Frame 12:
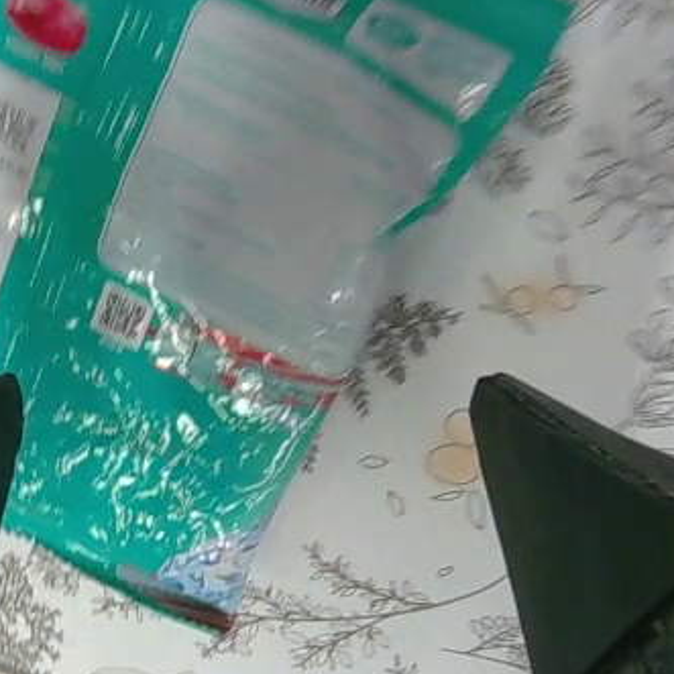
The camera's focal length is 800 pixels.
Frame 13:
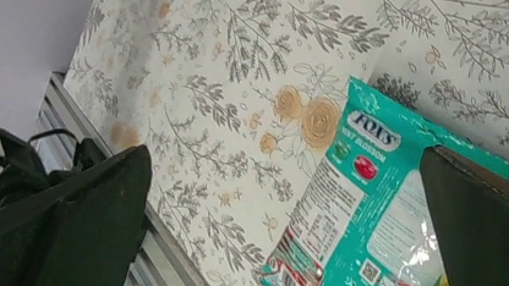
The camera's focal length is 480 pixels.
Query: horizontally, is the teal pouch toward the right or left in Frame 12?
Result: left
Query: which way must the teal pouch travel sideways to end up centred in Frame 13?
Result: left
